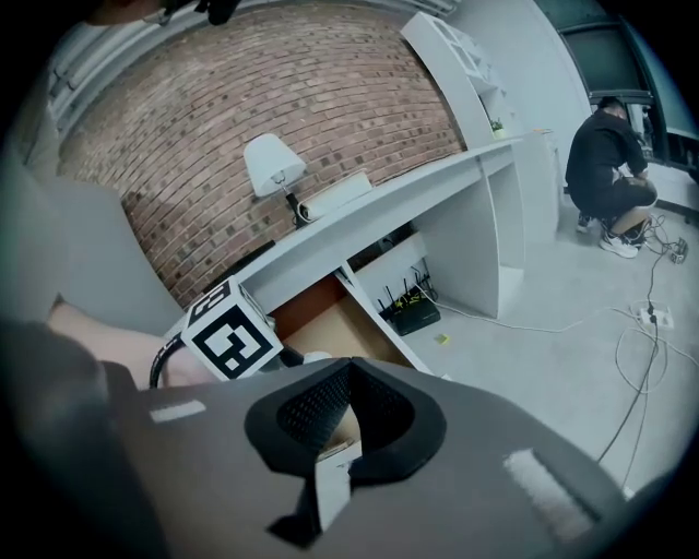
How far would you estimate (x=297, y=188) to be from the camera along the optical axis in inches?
27.32

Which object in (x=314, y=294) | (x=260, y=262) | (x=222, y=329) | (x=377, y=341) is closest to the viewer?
(x=222, y=329)

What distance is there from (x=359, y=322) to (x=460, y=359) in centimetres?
58.0

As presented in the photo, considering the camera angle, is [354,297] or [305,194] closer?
[354,297]

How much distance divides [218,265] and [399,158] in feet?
3.685

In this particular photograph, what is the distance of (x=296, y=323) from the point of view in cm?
38.0

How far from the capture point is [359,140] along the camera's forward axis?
2.373ft

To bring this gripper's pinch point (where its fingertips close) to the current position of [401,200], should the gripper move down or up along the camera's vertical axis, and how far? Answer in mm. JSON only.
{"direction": "up", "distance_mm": 204}

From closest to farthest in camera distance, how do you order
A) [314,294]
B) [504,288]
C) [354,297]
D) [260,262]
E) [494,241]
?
1. [260,262]
2. [354,297]
3. [314,294]
4. [494,241]
5. [504,288]

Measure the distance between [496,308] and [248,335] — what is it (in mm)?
895

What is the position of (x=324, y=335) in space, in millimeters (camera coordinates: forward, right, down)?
(366, -63, 135)

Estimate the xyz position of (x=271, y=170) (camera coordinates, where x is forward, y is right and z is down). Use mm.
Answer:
(441, -259, -341)

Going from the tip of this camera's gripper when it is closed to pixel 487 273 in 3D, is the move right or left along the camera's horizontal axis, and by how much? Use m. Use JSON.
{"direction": "right", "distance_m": 0.568}

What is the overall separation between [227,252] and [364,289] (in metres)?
0.698

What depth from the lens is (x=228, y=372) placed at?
0.120 meters

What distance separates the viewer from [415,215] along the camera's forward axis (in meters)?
0.330

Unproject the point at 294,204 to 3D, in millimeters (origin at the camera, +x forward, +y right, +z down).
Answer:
(572, -219, -275)

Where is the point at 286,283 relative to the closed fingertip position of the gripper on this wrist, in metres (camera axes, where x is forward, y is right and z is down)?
(0.162, -0.105, -0.043)

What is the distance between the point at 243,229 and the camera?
2.147 feet

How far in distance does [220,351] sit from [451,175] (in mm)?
517

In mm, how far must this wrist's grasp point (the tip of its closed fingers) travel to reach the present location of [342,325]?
268

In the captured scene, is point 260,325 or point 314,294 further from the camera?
point 314,294

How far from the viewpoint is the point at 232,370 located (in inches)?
4.80

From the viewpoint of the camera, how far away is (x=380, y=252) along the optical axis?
916 millimetres

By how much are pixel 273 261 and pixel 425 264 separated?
3.033ft

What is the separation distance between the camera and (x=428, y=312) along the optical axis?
84.7 centimetres

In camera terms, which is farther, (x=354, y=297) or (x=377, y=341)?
(x=377, y=341)
